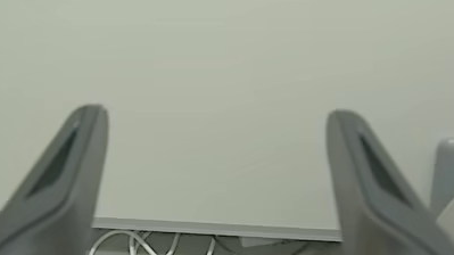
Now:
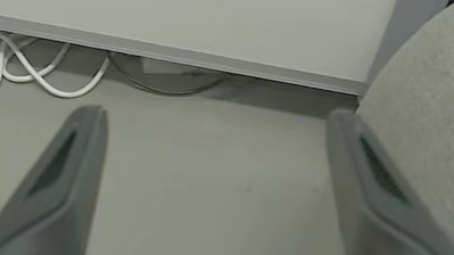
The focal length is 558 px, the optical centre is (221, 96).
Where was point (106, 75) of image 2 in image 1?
[214, 254]
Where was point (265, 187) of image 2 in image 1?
out of view
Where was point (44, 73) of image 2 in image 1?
out of view
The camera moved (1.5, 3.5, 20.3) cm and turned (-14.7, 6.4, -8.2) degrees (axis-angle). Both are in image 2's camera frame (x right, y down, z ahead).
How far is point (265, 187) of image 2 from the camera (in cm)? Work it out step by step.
Match in image 1: out of view, so can't triangulate
Depth by eye ~ 62.2 cm
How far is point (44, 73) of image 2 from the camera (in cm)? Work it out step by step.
Match in image 1: out of view, so can't triangulate
Depth by eye ~ 70.5 cm
